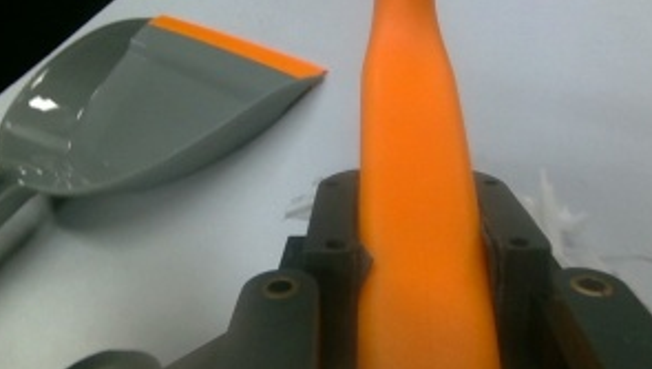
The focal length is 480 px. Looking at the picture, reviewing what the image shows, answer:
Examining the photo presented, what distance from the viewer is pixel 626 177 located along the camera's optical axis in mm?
180

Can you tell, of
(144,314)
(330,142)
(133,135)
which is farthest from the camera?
(133,135)

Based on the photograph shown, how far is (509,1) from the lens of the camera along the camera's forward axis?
10.24 inches

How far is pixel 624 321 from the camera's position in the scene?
5.9 centimetres

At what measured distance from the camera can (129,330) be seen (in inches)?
8.79

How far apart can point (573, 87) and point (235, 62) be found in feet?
0.642

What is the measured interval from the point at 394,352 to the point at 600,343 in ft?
0.094

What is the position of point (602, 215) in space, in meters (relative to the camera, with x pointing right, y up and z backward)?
(0.106, -0.012, -0.175)

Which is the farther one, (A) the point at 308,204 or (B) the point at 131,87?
(B) the point at 131,87

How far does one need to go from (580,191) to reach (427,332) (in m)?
0.143

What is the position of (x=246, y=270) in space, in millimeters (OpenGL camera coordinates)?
(-35, -39, -219)

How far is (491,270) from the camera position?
0.077 meters

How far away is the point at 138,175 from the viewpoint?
0.798 feet

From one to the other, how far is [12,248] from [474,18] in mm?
290

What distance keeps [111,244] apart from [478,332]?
0.756 feet

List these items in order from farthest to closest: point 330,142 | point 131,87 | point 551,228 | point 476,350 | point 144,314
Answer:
1. point 131,87
2. point 330,142
3. point 144,314
4. point 551,228
5. point 476,350

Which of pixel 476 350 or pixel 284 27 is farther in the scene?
pixel 284 27

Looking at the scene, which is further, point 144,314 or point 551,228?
point 144,314

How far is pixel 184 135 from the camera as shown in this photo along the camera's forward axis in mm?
288

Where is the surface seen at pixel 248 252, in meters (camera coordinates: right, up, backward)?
(-0.035, -0.031, -0.224)

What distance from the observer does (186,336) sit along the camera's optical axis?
0.211 m

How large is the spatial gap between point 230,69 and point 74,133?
10.9cm

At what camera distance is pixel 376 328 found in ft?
0.245
